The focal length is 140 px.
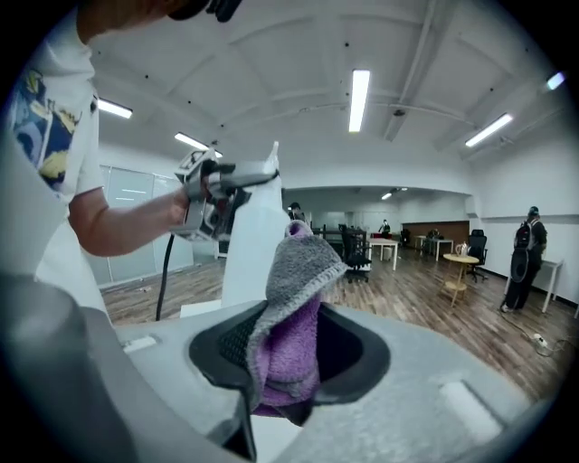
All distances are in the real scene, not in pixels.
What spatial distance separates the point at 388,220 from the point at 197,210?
23.104ft

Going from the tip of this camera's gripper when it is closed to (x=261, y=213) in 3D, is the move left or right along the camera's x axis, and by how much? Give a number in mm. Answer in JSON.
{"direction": "left", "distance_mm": 30}

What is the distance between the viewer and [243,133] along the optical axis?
3.10 meters

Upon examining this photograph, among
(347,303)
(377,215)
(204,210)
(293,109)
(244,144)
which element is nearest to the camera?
(204,210)

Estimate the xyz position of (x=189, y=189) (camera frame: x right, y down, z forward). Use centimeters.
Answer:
(-14.9, -6.4, 16.9)

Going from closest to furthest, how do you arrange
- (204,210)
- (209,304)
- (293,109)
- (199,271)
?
(204,210) < (209,304) < (293,109) < (199,271)

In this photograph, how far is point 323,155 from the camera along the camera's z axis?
321.5 centimetres

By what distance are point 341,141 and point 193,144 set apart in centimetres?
344.6

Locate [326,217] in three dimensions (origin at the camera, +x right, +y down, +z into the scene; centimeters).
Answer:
(154.8, -69.8, 595.5)

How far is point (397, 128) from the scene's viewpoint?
7.012 feet

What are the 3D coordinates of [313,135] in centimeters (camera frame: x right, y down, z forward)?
(57.8, -256.5, 311.0)

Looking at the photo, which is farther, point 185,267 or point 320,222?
point 320,222

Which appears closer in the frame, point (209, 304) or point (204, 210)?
point (204, 210)

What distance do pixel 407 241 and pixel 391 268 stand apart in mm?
3764

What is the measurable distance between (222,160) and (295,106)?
2.92 metres

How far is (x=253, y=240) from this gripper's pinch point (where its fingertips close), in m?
0.07

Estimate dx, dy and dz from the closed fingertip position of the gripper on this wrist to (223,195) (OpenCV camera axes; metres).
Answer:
(-0.103, -0.113, 0.096)

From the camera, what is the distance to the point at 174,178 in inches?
111.52

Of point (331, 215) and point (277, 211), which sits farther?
point (331, 215)

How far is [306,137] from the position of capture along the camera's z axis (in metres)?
3.18

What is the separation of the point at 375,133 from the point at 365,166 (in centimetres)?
94.1

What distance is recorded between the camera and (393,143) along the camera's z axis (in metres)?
2.68

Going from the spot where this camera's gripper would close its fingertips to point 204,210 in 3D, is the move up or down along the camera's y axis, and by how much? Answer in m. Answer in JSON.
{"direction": "up", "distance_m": 0.086}

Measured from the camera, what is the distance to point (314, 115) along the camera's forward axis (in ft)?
8.19

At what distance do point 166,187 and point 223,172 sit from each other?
4.08m

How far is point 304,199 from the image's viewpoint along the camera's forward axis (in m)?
5.95

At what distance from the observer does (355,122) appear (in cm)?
171.0
